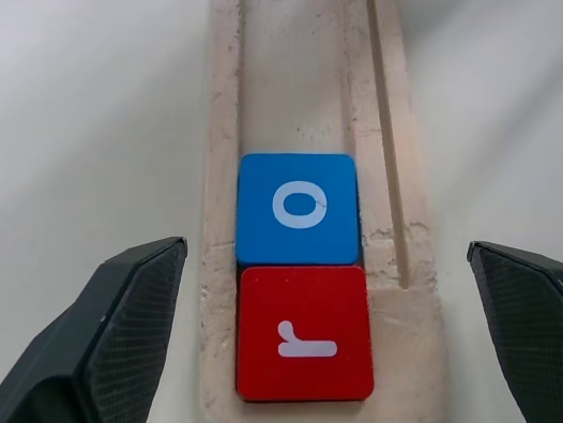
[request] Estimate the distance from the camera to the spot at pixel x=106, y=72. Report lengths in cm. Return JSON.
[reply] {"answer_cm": 15.1}
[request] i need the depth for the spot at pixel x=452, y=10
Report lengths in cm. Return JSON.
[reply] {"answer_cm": 15.6}
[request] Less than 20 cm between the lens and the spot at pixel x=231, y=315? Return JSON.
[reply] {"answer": true}
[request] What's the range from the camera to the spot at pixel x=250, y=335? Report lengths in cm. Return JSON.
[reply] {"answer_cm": 9.6}
